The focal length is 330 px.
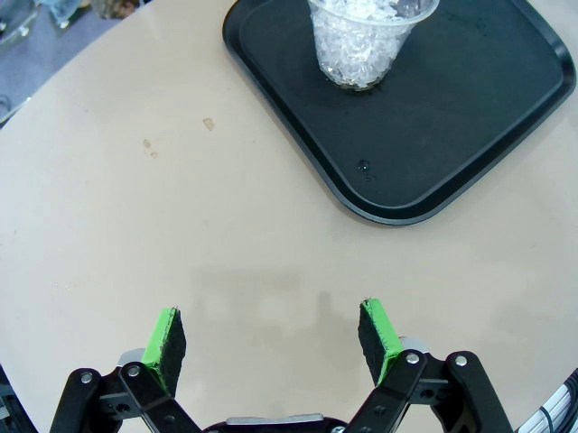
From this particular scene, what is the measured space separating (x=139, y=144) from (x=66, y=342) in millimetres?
204

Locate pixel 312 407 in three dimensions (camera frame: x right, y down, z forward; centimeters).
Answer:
(2.4, 14.7, 23.3)

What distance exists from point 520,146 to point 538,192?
4.5 centimetres

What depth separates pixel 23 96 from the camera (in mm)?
1348

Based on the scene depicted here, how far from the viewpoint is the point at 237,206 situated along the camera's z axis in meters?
0.26

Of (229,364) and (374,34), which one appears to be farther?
(229,364)

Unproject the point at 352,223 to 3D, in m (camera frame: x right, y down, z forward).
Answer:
(0.054, 0.000, 0.246)

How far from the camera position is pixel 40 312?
262 mm

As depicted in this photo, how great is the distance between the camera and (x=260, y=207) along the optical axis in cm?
25.3

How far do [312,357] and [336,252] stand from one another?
3.31 inches

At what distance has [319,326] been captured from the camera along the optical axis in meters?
0.24

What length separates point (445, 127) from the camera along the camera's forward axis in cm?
24.3

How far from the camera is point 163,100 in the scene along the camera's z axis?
271 millimetres

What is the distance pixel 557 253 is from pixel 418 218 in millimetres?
157

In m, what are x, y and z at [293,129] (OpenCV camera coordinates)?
(0.008, -0.074, 0.250)

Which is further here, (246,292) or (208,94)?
(208,94)

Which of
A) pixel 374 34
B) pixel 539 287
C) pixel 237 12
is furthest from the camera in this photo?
pixel 237 12

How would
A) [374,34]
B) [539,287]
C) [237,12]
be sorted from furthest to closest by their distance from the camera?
[237,12], [539,287], [374,34]

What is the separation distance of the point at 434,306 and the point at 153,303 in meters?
0.23

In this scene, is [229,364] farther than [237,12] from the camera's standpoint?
No

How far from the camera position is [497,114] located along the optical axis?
0.24 m

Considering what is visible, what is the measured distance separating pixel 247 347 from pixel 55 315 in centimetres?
19.7

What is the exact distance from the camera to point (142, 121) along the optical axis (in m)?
0.27
